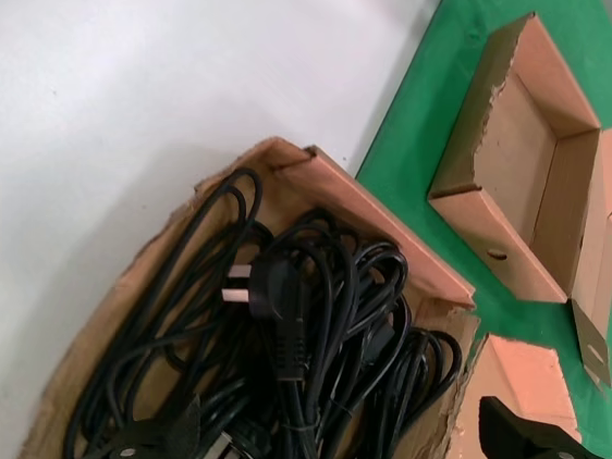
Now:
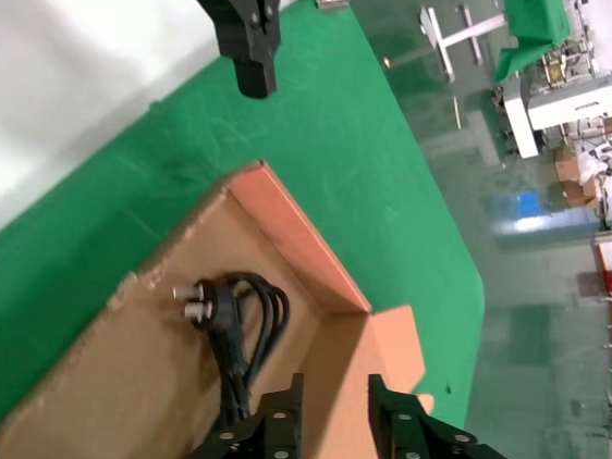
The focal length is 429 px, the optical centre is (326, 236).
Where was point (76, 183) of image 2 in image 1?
[431, 40]
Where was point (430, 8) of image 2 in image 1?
out of view
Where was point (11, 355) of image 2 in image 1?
[430, 141]
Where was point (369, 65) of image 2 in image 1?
out of view
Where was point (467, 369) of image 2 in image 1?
out of view
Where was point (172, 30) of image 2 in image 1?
out of view
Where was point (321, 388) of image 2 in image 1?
[574, 182]
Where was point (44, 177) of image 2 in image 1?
[413, 39]
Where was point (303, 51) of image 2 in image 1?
out of view
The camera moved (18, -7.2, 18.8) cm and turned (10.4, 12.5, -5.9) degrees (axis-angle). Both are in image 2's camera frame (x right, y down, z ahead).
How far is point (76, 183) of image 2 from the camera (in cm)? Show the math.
Same point in image 1: (431, 40)
Lens distortion: small
With the camera's turn undone = (431, 40) rotated by (-10.4, -12.5, 5.9) degrees = (346, 138)
Shift in x = 346 − 76 = 270 px
Pixels from centre = 346 − 326 = 20 px
Depth = (focal length × move right − pixels from centre × move ahead) / shift = (429 × 18 − 20 × 18.8) / 270 = (7722 − 376) / 270 = 7346 / 270 = 27.2 cm
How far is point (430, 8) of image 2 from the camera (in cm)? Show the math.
Same point in image 1: out of view, so can't triangulate
Depth ≈ 297.1 cm
